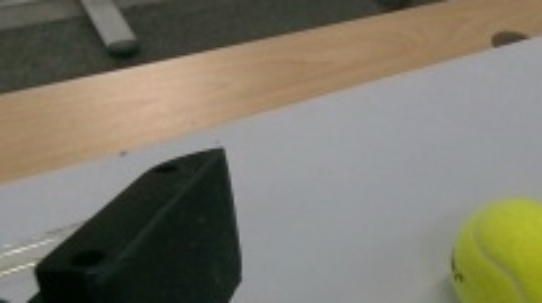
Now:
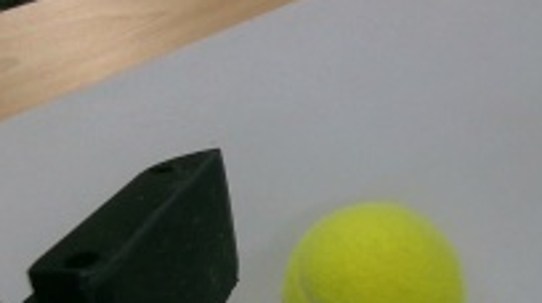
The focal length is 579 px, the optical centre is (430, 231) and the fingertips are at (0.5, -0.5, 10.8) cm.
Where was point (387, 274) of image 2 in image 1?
out of view
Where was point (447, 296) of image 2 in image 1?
out of view
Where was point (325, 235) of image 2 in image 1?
[495, 211]
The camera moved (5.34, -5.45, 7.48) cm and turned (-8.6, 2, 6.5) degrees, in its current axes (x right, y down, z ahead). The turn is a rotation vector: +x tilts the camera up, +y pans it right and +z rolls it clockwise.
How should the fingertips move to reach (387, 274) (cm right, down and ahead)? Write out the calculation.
Same point in image 1: out of view, so can't triangulate
Depth by eye ≈ 18.6 cm
Right of the camera = (x − centre x) × depth ÷ focal length = (387 − 430) × 18.6 ÷ 579 = -1.4 cm
Down from the camera = (y − centre y) × depth ÷ focal length = (274 − 231) × 18.6 ÷ 579 = 1.4 cm
Offset = (right, down, depth) − fingertips = (-1.4, 1.4, 18.6) − (0.5, -0.5, 10.8) = (-1.9, 1.9, 7.8) cm
Would closing now pinch that exact spot? no
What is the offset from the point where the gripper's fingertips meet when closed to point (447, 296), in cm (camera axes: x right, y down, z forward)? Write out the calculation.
Same point in image 1: out of view, so can't triangulate
Depth by eye ≈ 19.7 cm
Right of the camera = (x − centre x) × depth ÷ focal length = (447 − 430) × 19.7 ÷ 579 = 0.6 cm
Down from the camera = (y − centre y) × depth ÷ focal length = (296 − 231) × 19.7 ÷ 579 = 2.2 cm
Offset = (right, down, depth) − fingertips = (0.6, 2.2, 19.7) − (0.5, -0.5, 10.8) = (0.1, 2.7, 8.9) cm
Would closing now pinch that exact spot? no
